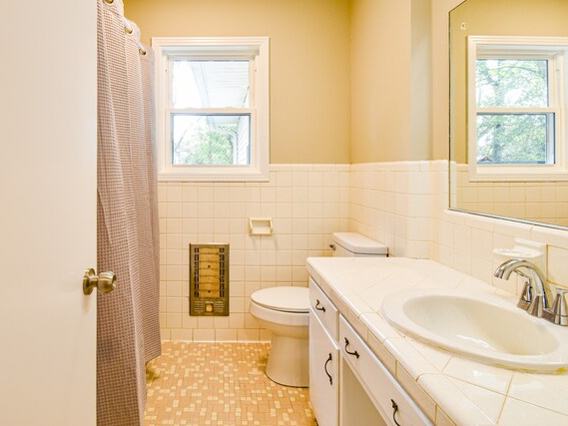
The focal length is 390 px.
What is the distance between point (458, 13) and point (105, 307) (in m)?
1.85

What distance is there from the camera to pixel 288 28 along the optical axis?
2.73 meters

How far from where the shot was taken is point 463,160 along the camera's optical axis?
1628 millimetres

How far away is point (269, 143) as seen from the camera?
275 cm

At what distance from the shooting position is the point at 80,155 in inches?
35.9

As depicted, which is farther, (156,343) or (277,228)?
(277,228)

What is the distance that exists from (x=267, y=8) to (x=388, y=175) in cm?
153

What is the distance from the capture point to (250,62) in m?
2.83

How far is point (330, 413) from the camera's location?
1453mm

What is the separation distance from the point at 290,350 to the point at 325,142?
1.45 metres

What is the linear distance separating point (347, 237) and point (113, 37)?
5.37 ft

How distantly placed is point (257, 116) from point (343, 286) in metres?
1.76

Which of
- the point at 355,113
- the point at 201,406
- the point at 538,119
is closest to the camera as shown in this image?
the point at 538,119

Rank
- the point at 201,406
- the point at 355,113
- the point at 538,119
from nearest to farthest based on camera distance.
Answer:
1. the point at 538,119
2. the point at 201,406
3. the point at 355,113

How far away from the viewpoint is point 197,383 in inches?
86.9

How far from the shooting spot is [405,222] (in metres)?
1.90

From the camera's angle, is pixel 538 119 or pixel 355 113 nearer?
pixel 538 119

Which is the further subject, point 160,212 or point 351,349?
point 160,212

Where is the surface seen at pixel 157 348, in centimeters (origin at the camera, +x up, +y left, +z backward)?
(-77, 72, -219)

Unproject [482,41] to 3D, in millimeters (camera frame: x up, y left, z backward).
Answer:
(656, -758, -1487)

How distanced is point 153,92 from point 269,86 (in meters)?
0.81

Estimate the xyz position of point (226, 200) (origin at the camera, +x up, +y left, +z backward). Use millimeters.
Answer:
(92, 411, -2744)

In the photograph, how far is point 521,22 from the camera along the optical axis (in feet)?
4.09
